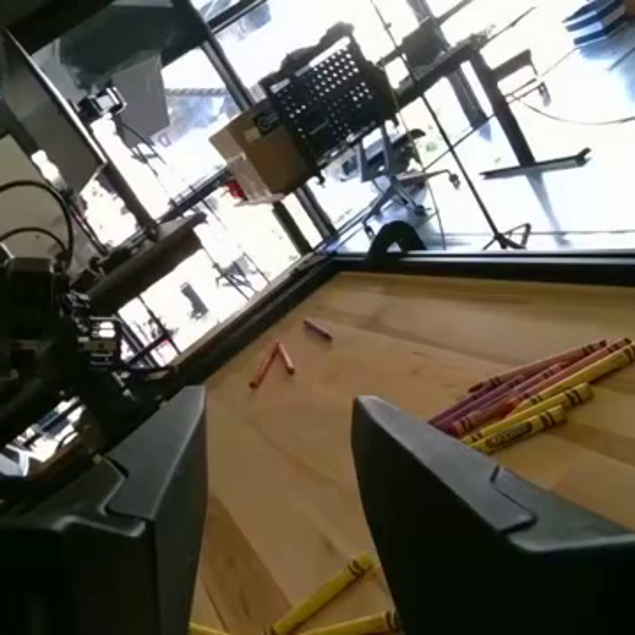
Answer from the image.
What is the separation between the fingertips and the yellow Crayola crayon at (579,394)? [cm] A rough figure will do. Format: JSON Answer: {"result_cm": 30}
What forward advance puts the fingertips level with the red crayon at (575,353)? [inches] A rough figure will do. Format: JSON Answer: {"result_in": 10}
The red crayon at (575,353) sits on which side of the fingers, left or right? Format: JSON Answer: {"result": "right"}
